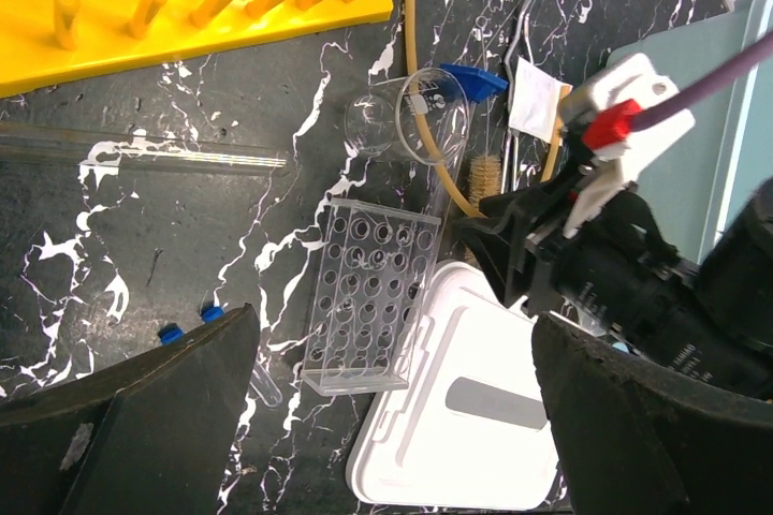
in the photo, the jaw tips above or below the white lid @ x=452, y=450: above
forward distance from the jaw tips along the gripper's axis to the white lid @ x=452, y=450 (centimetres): 6
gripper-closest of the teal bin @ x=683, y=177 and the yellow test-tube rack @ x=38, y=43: yellow test-tube rack
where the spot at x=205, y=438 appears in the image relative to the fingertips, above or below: below
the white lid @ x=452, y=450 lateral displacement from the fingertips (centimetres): right: 5
